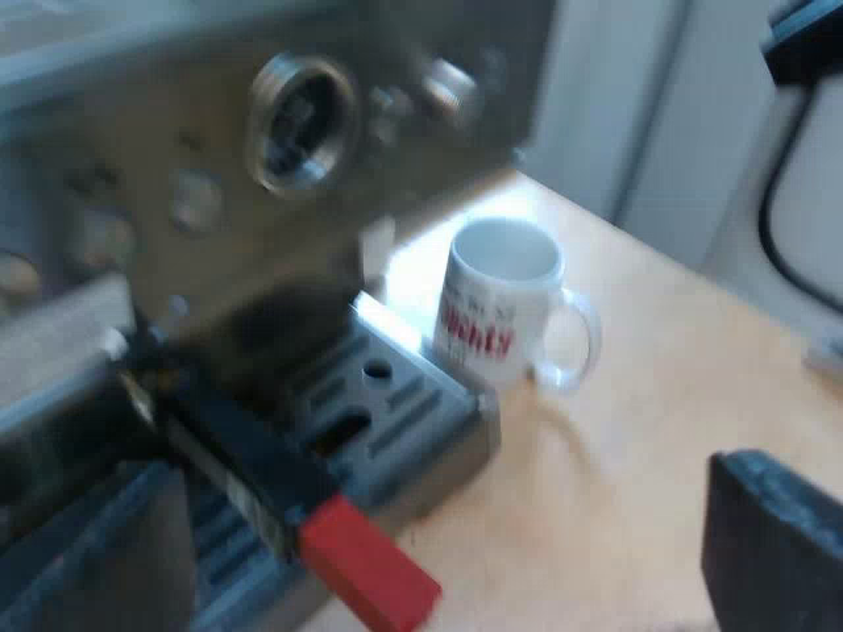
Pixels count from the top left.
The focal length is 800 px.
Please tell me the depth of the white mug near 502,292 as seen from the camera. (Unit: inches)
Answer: 20.3 inches
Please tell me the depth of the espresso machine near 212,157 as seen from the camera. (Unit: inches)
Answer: 9.3 inches
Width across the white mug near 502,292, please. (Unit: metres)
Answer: 0.107 metres
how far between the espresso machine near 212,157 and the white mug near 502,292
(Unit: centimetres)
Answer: 30.3 centimetres
